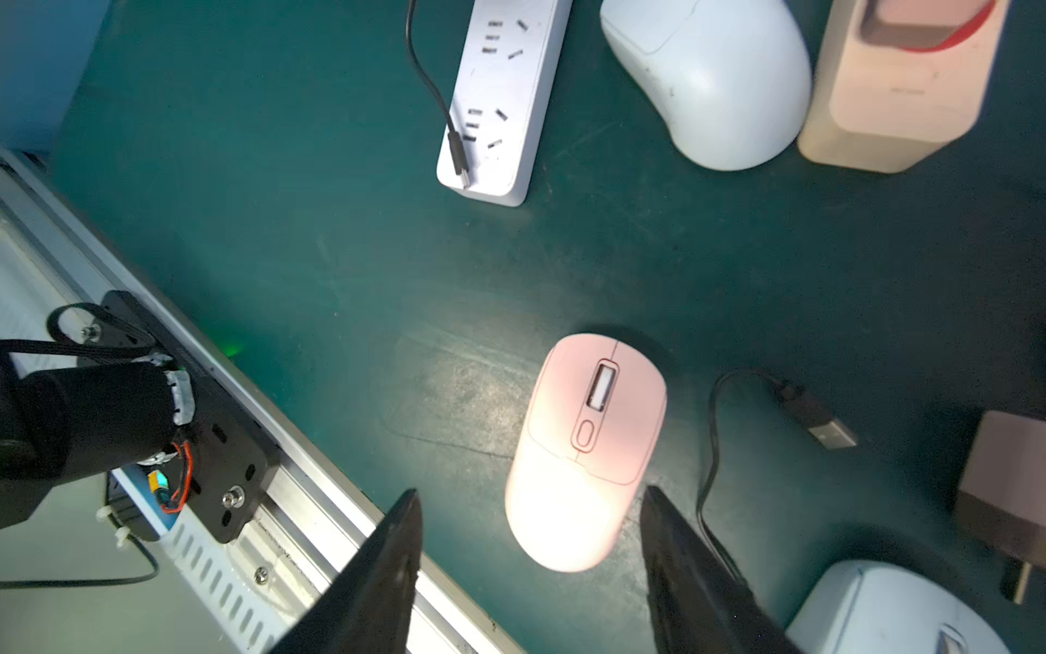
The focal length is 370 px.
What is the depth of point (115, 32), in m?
0.311
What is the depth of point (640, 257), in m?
0.189
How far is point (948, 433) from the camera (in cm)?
15.3
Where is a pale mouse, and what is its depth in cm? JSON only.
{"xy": [590, 434], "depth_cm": 15.7}
